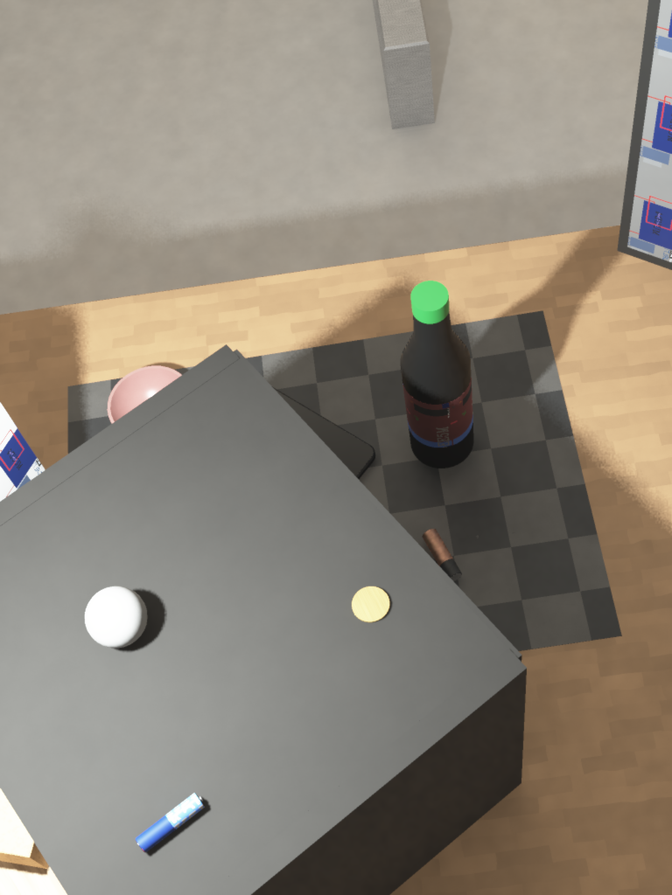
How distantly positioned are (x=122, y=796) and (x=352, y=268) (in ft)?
2.236

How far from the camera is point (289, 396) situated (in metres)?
1.233

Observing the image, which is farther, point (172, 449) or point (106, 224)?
point (106, 224)

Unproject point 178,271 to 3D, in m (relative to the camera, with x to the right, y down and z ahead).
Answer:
(-0.307, -0.345, 2.450)

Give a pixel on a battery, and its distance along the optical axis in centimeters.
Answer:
(442, 554), 111.5 centimeters

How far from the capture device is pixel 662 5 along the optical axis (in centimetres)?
87.6

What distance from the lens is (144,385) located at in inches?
48.97

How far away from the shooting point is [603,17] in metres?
2.657

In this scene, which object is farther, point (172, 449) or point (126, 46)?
point (126, 46)

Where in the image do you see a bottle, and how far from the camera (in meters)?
(437, 382), 1.049 meters

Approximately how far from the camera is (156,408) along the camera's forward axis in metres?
0.911

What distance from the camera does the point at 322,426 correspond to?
1.202 metres

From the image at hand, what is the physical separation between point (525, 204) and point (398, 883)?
5.559 ft

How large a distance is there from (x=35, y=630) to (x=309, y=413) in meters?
0.443

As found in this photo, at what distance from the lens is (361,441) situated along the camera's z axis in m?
1.189

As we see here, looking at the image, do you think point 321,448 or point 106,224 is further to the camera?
point 106,224

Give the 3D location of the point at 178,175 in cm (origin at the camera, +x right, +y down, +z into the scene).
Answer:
(-32.5, -56.0, 257.5)

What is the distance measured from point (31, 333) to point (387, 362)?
1.236ft

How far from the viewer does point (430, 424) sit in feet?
3.628
